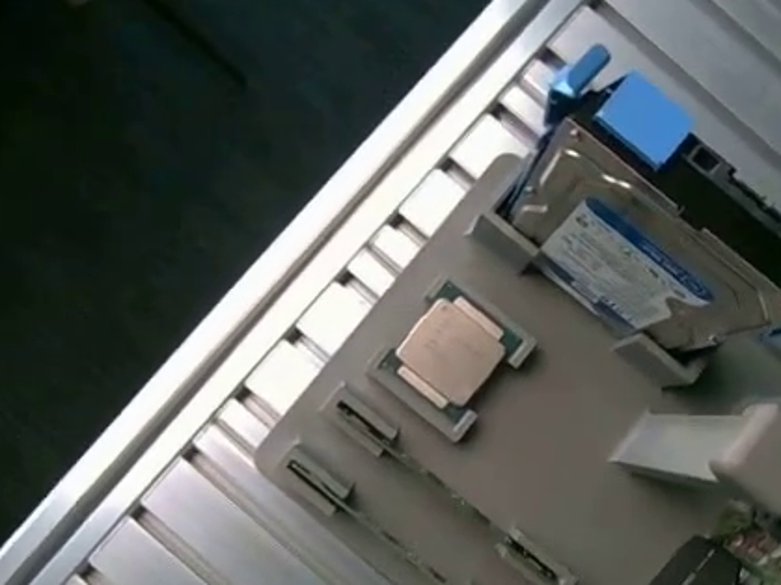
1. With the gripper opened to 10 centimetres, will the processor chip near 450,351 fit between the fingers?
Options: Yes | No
Yes
